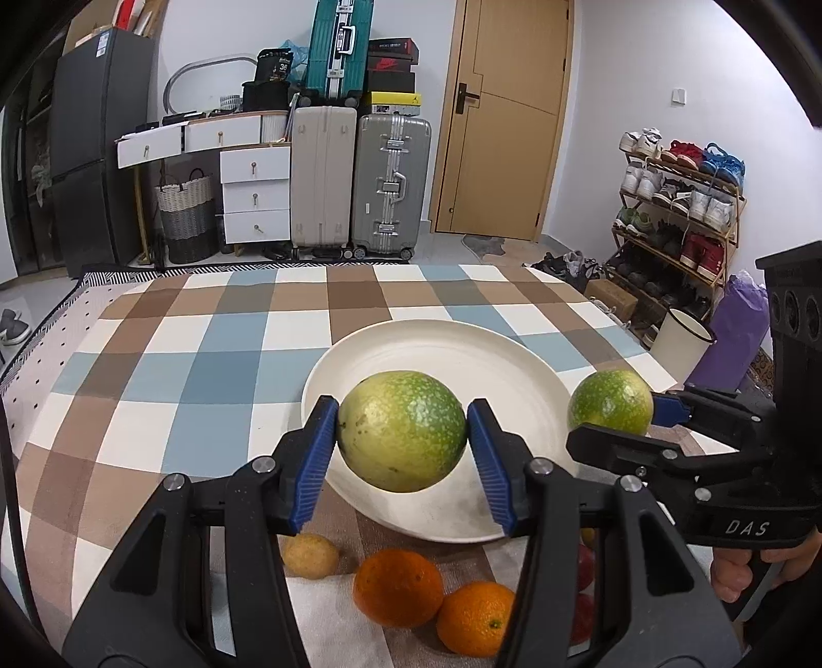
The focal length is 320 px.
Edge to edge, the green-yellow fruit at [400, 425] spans 47 mm.
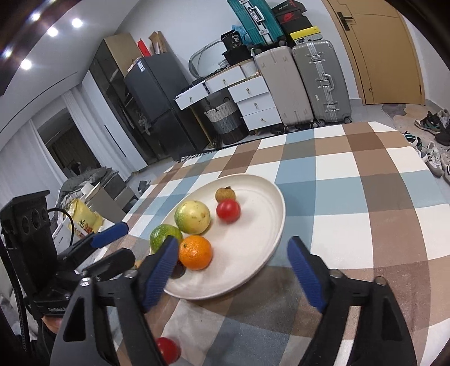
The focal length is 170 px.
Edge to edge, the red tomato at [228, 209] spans 32 mm.
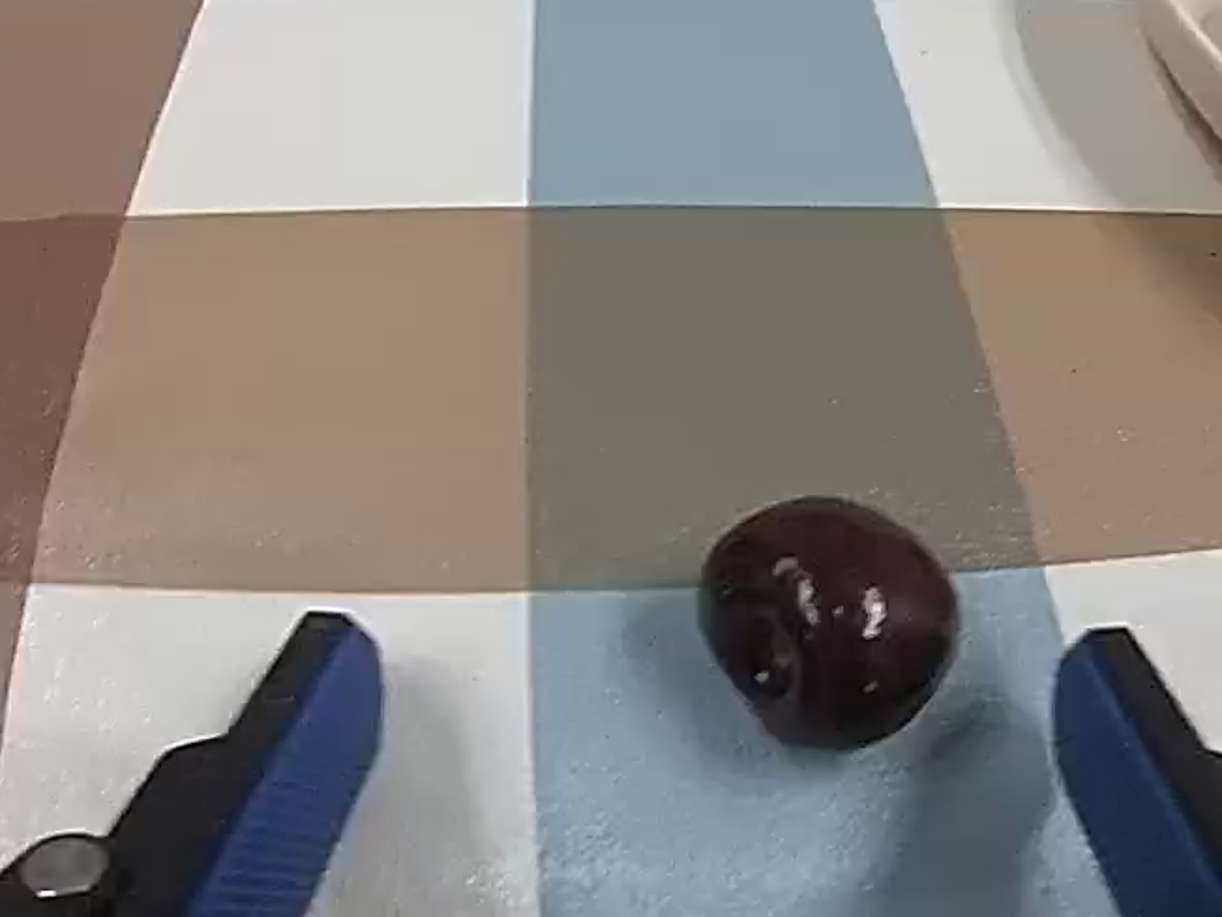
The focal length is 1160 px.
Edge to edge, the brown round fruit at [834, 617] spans 29 mm.
